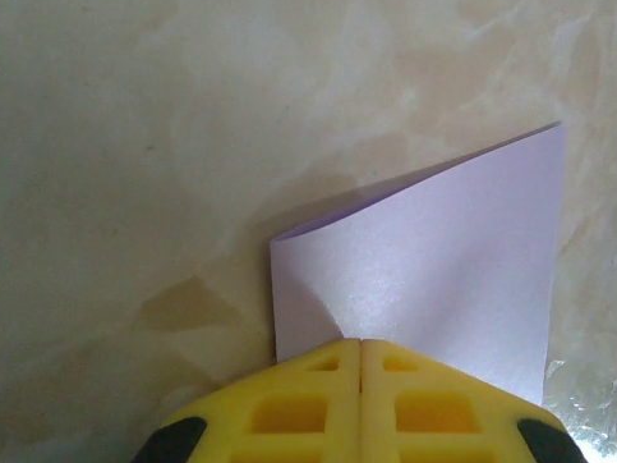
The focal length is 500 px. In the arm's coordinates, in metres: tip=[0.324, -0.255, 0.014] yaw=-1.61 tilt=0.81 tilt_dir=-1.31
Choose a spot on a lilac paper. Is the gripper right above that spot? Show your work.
Lilac paper: pixel (438, 267)
Where the gripper would land: (353, 361)
Offset right in the picture ≈ 0.025 m
Offset up in the picture ≈ 0.012 m
Picture right, in the arm's axes = (cos(yaw), sin(yaw)) = (cos(-1.61), sin(-1.61)) = (-0.039, -0.999)
Picture up, in the arm's axes = (-sin(yaw), cos(yaw)) = (0.999, -0.039)
Move = offset right × picture right + offset up × picture up = 0.025 × (-0.039, -0.999) + 0.012 × (0.999, -0.039) = (0.011, -0.025) m
New position = tip + move = (0.324, -0.255) + (0.011, -0.025) = (0.335, -0.280) m
Distance to move = √(0.011² + (-0.025)²) = 0.027 m
Lined up (within 0.02 m)? 0.027 ≥ 0.02, so no
